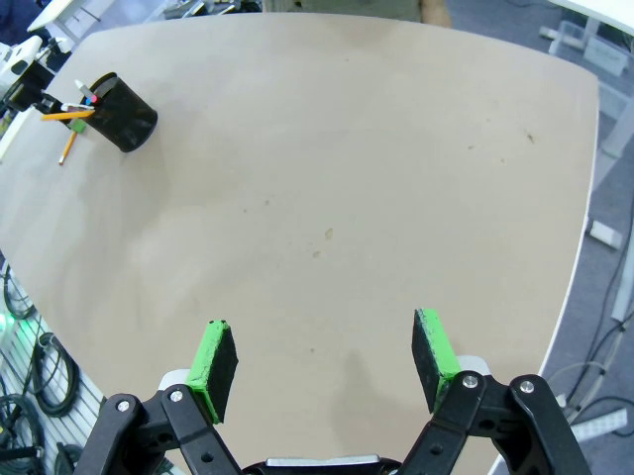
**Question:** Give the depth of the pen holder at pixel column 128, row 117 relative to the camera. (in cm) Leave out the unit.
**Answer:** 43.1

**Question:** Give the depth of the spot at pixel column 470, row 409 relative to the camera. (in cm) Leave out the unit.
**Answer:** 8.0

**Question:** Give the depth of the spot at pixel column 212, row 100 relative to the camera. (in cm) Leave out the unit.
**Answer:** 45.3

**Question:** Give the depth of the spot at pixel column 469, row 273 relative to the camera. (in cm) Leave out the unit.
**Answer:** 28.7

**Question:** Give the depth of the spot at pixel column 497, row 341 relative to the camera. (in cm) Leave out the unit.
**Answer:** 26.2

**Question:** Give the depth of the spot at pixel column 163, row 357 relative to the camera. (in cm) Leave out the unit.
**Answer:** 34.7

